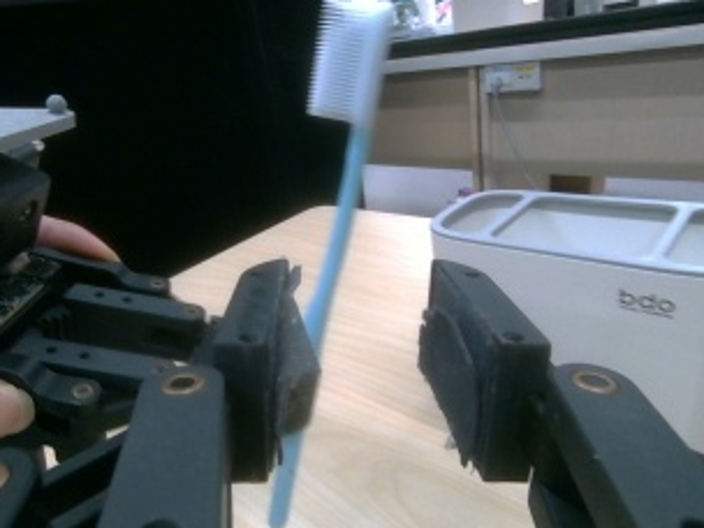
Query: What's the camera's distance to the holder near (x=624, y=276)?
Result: The holder near (x=624, y=276) has a depth from the camera of 22.8 cm.
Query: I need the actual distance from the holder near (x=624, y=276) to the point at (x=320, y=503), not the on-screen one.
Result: In the real scene, the holder near (x=624, y=276) and the point at (x=320, y=503) are separated by 18.4 cm, point to point.
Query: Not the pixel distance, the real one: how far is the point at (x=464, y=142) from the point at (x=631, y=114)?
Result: Measured point to point, the point at (x=464, y=142) and the point at (x=631, y=114) are 51.6 cm apart.
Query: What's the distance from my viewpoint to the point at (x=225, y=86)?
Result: The photo places the point at (x=225, y=86) at a depth of 144.9 cm.
